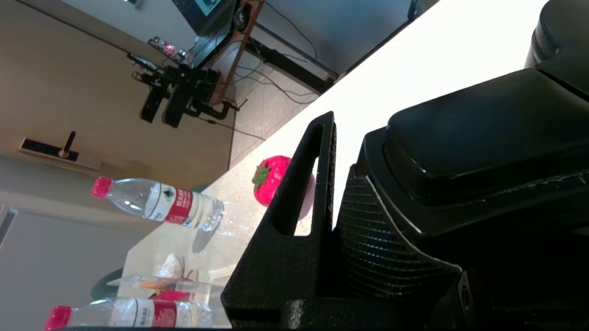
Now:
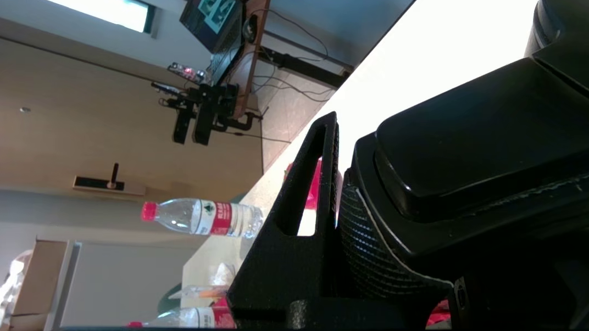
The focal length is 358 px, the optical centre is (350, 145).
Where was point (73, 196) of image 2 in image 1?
[19, 159]
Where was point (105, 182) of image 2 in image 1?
[57, 149]
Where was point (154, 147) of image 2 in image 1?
[118, 121]
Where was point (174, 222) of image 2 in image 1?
[127, 202]
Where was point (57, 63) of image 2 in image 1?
[26, 16]
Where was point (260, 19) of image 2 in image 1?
[254, 9]
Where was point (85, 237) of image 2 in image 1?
[24, 205]
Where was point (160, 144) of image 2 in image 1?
[126, 119]
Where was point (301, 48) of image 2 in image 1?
[290, 46]
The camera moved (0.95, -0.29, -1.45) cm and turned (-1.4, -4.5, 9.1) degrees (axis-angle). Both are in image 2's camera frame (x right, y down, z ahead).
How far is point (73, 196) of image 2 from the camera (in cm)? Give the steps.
In image 1: (19, 159)
Lens distortion: small
Corrected for the turn = (19, 159) rotated by (1.4, 4.5, -9.1) degrees = (73, 196)
Parallax in x = 73 − 73 = 0 px, too small to triangulate
Depth ≈ 204.9 cm
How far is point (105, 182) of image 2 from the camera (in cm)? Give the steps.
In image 1: (57, 149)
Lens distortion: small
Corrected for the turn = (57, 149) rotated by (1.4, 4.5, -9.1) degrees = (105, 182)
Parallax in x = 105 − 105 = 0 px, too small to triangulate
Depth ≈ 217.6 cm
